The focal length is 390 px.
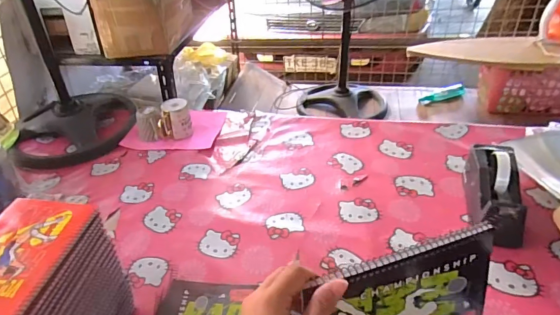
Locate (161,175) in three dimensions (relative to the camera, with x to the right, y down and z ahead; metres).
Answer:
(-0.303, 0.047, 0.979)

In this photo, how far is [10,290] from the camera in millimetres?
434

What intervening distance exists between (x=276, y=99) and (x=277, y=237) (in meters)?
1.236

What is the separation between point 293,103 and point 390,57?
1.738 ft

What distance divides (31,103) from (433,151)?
4.235 feet

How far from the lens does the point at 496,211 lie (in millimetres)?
754

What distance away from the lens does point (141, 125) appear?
1.094 metres

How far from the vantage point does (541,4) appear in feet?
5.967

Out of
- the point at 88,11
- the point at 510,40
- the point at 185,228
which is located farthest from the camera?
the point at 510,40

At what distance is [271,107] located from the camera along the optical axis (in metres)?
1.907

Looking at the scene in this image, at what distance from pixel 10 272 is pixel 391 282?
0.445 m

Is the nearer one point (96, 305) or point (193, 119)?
point (96, 305)

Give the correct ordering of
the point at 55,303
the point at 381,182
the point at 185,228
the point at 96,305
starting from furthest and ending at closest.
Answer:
the point at 381,182 → the point at 185,228 → the point at 96,305 → the point at 55,303

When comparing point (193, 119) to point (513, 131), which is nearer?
point (513, 131)

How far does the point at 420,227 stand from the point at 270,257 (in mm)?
304

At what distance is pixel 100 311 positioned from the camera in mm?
559

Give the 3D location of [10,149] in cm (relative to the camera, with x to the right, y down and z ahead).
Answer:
(-79.2, -2.3, 107.0)

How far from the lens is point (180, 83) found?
1416 millimetres

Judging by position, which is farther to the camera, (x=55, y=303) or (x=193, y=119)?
(x=193, y=119)

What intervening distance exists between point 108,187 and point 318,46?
1.377 metres

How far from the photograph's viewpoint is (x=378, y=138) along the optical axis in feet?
3.506

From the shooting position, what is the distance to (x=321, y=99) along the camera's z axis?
1.843 m

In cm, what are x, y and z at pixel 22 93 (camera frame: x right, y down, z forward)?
(-88.3, -22.0, 125.5)
